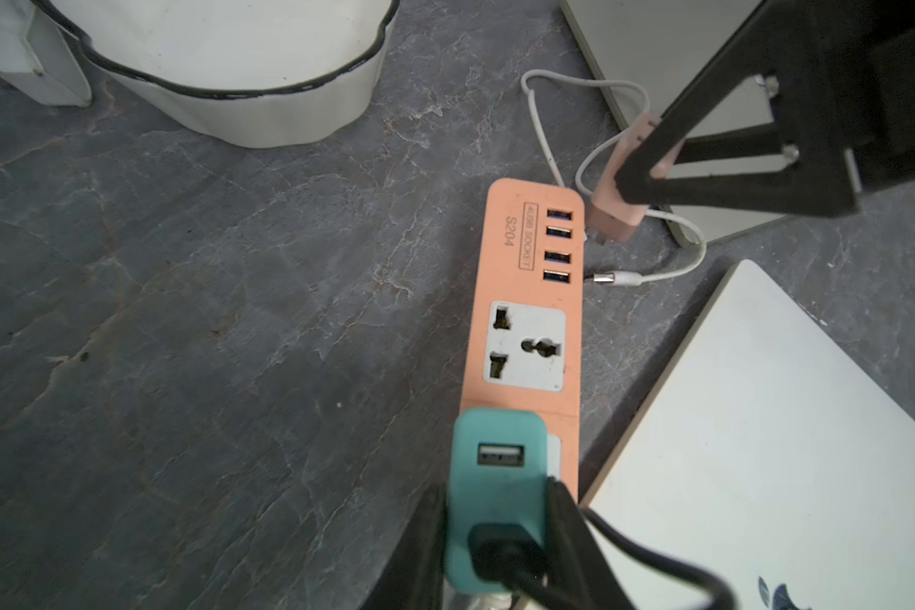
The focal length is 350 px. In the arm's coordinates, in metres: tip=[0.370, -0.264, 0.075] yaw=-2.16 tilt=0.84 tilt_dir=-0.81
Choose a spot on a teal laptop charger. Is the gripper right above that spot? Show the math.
Teal laptop charger: pixel (502, 439)
Going straight down, the gripper lands at: (492, 498)
Error right in the picture ≈ 0.001 m
Error up in the picture ≈ 0.014 m
Picture right, in the arm's axes = (cos(yaw), sin(yaw)) = (cos(-2.16), sin(-2.16)) = (-0.556, -0.831)
Picture up, in the arm's axes = (-sin(yaw), cos(yaw)) = (0.831, -0.556)
Move = error right × picture right + error up × picture up = 0.001 × (-0.556, -0.831) + 0.014 × (0.831, -0.556) = (0.011, -0.009) m
Goal = tip + move = (0.370, -0.264) + (0.011, -0.009) = (0.381, -0.273) m
Length of the move = √(0.011² + (-0.009)²) = 0.014 m
Lined up (within 0.02 m)? 0.014 < 0.02, so yes
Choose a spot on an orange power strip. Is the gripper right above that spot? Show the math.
Orange power strip: pixel (522, 363)
Going straight down, the gripper lands at: (492, 498)
Error right in the picture ≈ 0.021 m
Error up in the picture ≈ 0.041 m
Picture right, in the arm's axes = (cos(yaw), sin(yaw)) = (cos(-2.16), sin(-2.16)) = (-0.556, -0.831)
Picture up, in the arm's axes = (-sin(yaw), cos(yaw)) = (0.831, -0.556)
Move = error right × picture right + error up × picture up = 0.021 × (-0.556, -0.831) + 0.041 × (0.831, -0.556) = (0.022, -0.040) m
Goal = tip + move = (0.370, -0.264) + (0.022, -0.040) = (0.392, -0.304) m
Length of the move = √(0.022² + (-0.040)²) = 0.046 m
Lined up (within 0.02 m)? 0.046 ≥ 0.02, so no
